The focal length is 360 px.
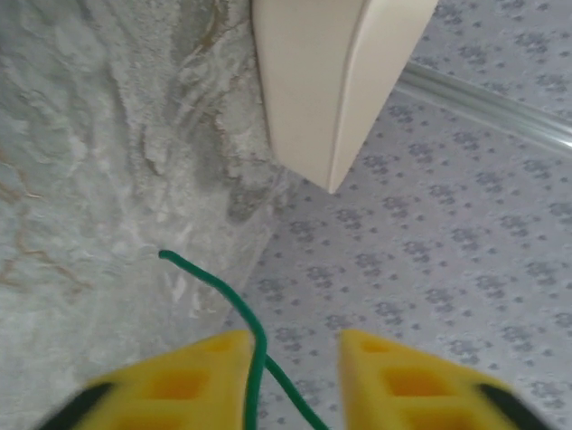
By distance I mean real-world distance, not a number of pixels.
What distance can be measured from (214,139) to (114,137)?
9.7 centimetres

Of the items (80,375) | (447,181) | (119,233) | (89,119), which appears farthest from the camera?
(447,181)

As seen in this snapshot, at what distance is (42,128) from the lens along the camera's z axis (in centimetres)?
13.5

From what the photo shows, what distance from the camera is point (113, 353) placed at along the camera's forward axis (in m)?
0.27

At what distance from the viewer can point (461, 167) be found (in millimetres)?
641

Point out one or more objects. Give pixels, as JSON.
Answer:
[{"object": "green cable", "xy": [217, 284]}]

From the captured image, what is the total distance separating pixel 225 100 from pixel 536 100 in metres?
0.60

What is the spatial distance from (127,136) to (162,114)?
25 mm

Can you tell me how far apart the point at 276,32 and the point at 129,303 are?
210mm

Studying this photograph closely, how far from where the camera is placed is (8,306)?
0.521 ft

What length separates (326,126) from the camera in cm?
26.7

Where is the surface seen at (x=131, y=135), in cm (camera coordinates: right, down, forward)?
(-7.9, -4.1, 18.1)

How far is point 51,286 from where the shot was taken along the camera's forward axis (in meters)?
0.18

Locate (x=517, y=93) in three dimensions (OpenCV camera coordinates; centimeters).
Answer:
(40.5, -21.2, 61.0)

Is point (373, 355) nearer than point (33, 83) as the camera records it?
Yes

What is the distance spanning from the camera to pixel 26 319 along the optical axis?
0.564 ft

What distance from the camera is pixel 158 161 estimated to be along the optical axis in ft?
0.69

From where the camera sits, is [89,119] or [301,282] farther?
[301,282]
